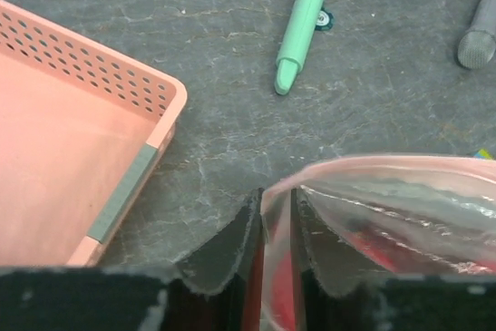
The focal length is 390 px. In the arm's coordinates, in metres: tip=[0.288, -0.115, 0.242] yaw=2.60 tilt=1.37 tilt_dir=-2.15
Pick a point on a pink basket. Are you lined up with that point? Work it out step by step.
Pink basket: at (34, 116)
Where the gripper would land if it went straight down: (225, 288)
Offset right in the picture ≈ -0.193 m
Offset up in the picture ≈ 0.151 m
Picture right, in the arm's axes = (cos(yaw), sin(yaw)) = (cos(2.60), sin(2.60)) = (-0.857, 0.516)
Picture up, in the arm's axes = (-sin(yaw), cos(yaw)) = (-0.516, -0.857)
Move = offset right × picture right + offset up × picture up = -0.193 × (-0.857, 0.516) + 0.151 × (-0.516, -0.857) = (0.087, -0.229) m
New position = tip + move = (0.288, -0.115) + (0.087, -0.229) = (0.375, -0.344) m
Distance to move = √(0.087² + (-0.229)²) = 0.245 m
Lined up (within 0.02 m)? 0.245 ≥ 0.02, so no
